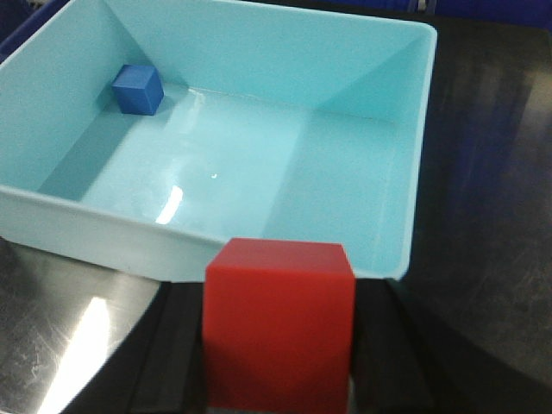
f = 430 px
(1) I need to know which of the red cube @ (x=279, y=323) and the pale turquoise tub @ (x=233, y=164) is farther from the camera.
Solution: The pale turquoise tub
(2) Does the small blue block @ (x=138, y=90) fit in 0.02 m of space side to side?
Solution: No
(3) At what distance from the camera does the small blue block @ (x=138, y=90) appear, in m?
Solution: 0.416 m
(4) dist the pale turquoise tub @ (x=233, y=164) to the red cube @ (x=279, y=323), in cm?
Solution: 31.0 cm
